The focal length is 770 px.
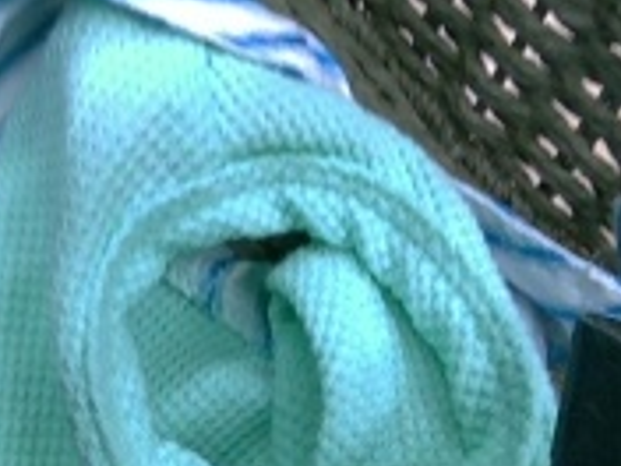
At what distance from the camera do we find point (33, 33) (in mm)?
139

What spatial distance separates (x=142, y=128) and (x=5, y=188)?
35mm

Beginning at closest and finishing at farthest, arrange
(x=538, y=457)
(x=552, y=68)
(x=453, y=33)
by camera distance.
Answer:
(x=538, y=457) → (x=552, y=68) → (x=453, y=33)

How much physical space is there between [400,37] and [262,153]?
0.269 ft

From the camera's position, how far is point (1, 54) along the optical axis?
139 mm

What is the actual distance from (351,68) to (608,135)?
6.9 cm

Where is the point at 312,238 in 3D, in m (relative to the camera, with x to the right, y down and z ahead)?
(0.000, 0.001, 0.135)

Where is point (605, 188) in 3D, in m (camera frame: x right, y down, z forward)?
(0.058, -0.008, 0.166)

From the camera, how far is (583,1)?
0.483 feet

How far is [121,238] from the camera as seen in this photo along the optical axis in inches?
4.91

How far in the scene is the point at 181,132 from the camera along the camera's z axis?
0.416ft

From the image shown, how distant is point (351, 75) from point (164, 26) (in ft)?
0.264

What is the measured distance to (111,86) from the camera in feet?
0.421

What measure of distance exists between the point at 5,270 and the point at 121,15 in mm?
52

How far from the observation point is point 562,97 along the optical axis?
163mm

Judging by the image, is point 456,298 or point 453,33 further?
point 453,33

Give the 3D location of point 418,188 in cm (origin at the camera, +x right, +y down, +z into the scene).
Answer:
(1.7, -0.7, 13.1)

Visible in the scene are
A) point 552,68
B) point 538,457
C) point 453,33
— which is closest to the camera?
point 538,457

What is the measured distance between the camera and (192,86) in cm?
12.8

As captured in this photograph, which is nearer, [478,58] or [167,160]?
[167,160]

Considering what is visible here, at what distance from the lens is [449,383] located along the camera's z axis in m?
0.131

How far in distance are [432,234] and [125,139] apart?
53 mm

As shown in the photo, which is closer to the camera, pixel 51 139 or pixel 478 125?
pixel 51 139
